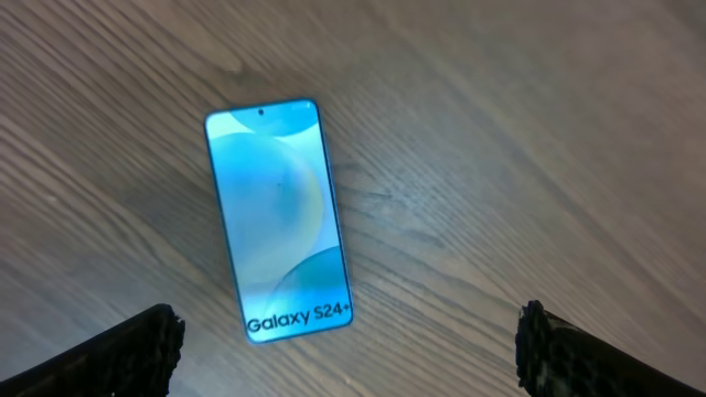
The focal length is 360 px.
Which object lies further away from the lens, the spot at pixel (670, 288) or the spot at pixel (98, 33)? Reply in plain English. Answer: The spot at pixel (670, 288), I'd say.
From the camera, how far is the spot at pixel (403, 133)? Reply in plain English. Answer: Somewhere near 10.0 inches.
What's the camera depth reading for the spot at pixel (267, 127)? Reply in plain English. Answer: Approximately 9.3 inches.
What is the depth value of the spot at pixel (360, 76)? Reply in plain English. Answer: I'd say 9.8 inches.
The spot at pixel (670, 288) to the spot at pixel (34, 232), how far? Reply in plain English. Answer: They're about 18.5 inches apart.
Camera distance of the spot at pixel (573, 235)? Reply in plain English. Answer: 10.8 inches, roughly.
